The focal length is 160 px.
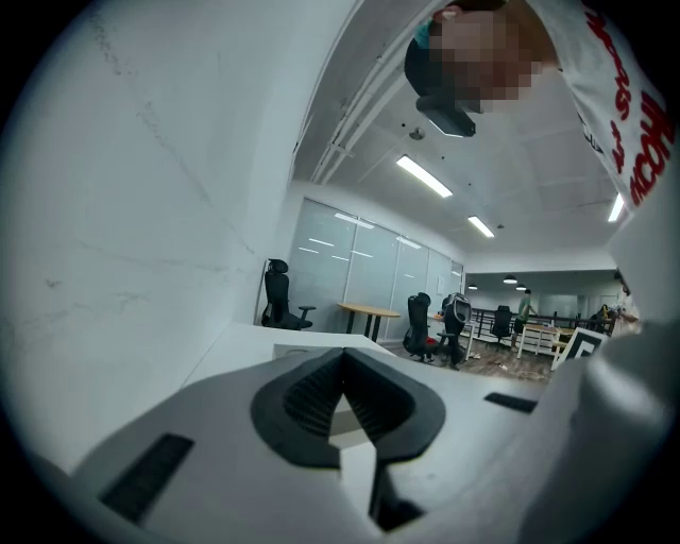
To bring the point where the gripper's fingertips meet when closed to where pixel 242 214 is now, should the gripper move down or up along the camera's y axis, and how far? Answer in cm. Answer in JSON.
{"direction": "up", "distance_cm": 21.8}

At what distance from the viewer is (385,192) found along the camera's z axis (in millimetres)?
3178

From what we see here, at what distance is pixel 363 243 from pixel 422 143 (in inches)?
84.51

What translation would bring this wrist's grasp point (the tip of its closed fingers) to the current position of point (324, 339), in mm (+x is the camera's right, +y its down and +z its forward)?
(-71, 215, 489)

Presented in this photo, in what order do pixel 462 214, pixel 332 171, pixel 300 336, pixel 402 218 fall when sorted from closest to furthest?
1. pixel 300 336
2. pixel 332 171
3. pixel 402 218
4. pixel 462 214

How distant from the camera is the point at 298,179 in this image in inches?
97.48

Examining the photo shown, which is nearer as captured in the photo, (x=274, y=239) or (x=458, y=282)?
(x=274, y=239)

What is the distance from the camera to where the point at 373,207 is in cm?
307.0

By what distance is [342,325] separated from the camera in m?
2.733

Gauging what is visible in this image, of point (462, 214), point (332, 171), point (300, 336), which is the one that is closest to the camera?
point (300, 336)

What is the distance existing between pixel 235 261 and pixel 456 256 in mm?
5465

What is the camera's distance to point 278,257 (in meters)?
2.310

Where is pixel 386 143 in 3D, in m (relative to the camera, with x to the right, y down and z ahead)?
(0.803, -2.248, 2.335)

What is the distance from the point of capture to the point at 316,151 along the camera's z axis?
2571 millimetres

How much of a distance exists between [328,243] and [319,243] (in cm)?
16.8

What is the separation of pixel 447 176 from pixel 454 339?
10.638ft

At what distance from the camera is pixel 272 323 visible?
5.317 ft

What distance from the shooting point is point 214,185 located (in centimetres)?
19.3

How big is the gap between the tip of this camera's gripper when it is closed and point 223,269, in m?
0.383

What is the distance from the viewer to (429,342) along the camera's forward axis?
5.794 feet

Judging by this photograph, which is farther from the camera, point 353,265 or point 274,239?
point 353,265

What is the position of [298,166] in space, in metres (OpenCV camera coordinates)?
(-0.745, -1.845, 2.473)

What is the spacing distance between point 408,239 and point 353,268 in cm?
157.5

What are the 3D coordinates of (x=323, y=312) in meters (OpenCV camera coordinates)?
(-0.283, 0.694, 2.606)

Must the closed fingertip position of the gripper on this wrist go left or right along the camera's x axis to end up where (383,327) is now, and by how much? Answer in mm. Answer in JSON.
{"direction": "right", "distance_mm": 830}

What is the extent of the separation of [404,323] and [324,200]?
9.699 ft

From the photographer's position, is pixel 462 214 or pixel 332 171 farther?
pixel 462 214
